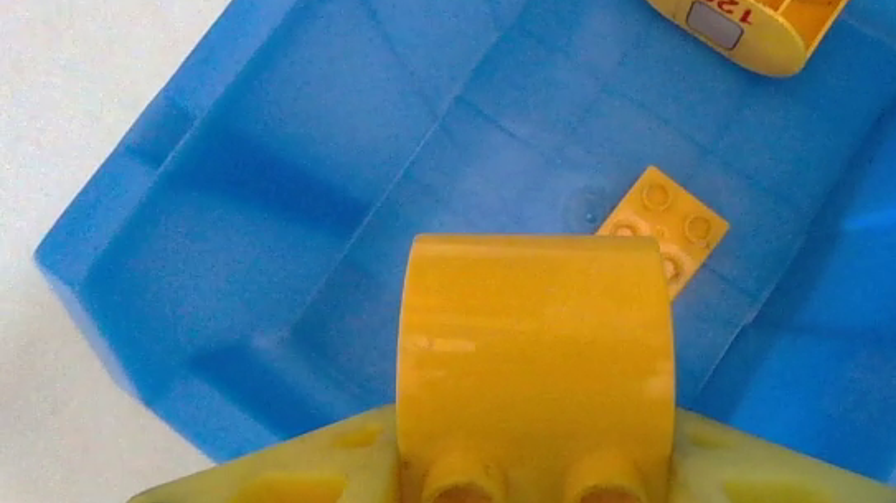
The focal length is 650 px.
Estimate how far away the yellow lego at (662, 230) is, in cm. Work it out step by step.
Real span ≈ 3.0 cm
Opposite edges: (624, 199), (701, 261)
Apparent span = sqrt((701 - 624)^2 + (261 - 199)^2) = 99 px
Distance from the camera = focal length * real span / apparent span = 650 * 3.0 / 99 = 19.7 cm
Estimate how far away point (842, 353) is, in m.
0.14
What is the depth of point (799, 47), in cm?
19.0
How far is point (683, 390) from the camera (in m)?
0.21
